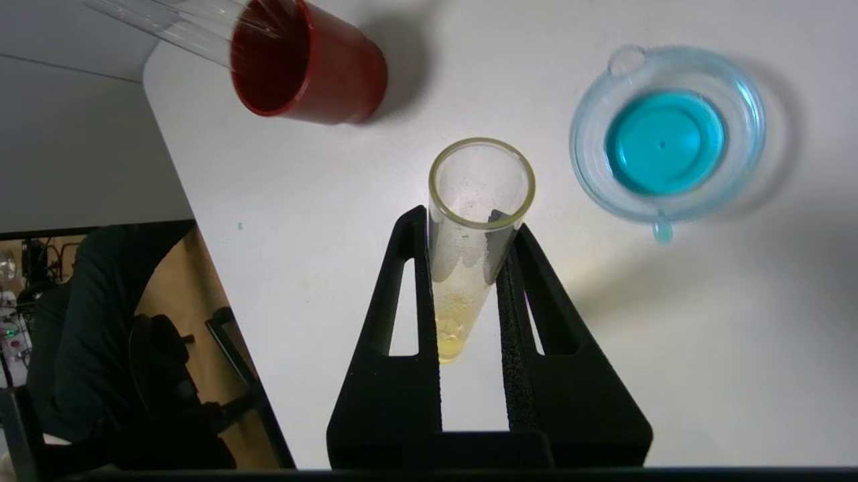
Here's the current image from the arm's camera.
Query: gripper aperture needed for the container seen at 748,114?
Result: 10.2 cm
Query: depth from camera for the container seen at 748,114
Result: 23.4 cm
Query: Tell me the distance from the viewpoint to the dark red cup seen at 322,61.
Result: 27.2 cm
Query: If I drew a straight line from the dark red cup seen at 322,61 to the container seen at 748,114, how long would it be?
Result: 24.9 cm
